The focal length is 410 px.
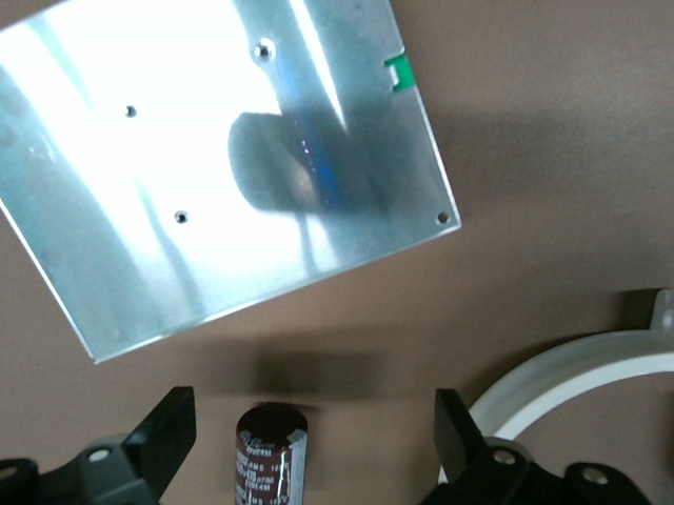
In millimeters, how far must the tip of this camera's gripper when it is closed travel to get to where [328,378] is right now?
19

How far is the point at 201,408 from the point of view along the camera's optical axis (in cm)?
18.5

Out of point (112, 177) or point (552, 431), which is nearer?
point (112, 177)

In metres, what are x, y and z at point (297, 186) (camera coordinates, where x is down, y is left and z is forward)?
(-0.021, 0.013, 0.122)

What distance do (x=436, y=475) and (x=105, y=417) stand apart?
15.6cm

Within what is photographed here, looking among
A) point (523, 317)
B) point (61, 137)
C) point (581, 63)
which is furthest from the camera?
point (523, 317)

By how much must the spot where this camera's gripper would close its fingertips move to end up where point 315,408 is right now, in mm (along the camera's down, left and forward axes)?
(6, 1, 20)

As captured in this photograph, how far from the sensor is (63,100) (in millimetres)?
115

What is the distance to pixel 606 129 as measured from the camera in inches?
6.02

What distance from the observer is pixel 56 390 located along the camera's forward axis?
0.600 ft

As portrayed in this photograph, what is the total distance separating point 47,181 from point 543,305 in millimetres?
185

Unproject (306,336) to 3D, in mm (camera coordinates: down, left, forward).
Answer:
(34, 14, 175)

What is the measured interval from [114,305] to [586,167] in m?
0.177

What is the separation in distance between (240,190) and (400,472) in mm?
152

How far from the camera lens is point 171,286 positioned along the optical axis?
0.130m

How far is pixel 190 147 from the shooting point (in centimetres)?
11.9

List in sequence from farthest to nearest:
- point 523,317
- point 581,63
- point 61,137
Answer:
point 523,317 > point 581,63 > point 61,137

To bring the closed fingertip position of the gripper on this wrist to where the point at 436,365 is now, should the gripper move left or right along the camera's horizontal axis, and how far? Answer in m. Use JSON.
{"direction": "right", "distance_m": 0.052}

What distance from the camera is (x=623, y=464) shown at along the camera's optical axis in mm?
189

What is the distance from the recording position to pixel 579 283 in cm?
16.8

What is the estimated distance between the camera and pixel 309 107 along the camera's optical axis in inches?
4.56

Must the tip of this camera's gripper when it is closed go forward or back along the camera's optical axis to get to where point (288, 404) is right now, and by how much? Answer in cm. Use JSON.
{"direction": "forward", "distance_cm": 2.0}

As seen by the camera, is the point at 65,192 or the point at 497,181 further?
the point at 497,181

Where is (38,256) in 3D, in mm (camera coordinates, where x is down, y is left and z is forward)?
(0, 95, 127)

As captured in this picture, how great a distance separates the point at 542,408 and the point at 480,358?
0.101ft

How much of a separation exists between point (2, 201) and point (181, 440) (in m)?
0.095

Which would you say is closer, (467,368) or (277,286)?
(277,286)
